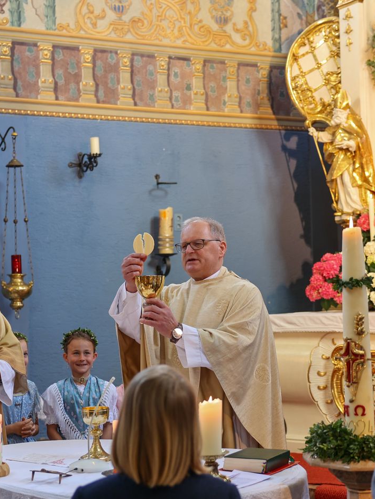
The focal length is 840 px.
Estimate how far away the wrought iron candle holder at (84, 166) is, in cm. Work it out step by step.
Endpoints: (76, 175), (101, 153)
Physical size ≈ 27.8 cm
Apparent size = √((101 - 76)² + (175 - 153)²) = 33 px
Depth = focal length × physical size / apparent size = 840 × 27.8 / 33 = 707.6 cm
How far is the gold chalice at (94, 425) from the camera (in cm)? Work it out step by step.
Endpoints: (97, 405), (95, 459)
Physical size ≈ 18.7 cm
Apparent size = √((97 - 95)² + (459 - 405)²) = 54 px
Depth = focal length × physical size / apparent size = 840 × 18.7 / 54 = 290.9 cm
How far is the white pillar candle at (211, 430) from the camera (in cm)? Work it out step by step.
Endpoints: (210, 396), (211, 456)
Physical size ≈ 18.1 cm
Apparent size = √((211 - 210)² + (456 - 396)²) = 60 px
Depth = focal length × physical size / apparent size = 840 × 18.1 / 60 = 253.4 cm
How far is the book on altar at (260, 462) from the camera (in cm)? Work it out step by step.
Endpoints: (224, 457), (290, 461)
Physical size ≈ 22.2 cm
Apparent size = √((290 - 224)² + (461 - 457)²) = 66 px
Depth = focal length × physical size / apparent size = 840 × 22.2 / 66 = 282.5 cm
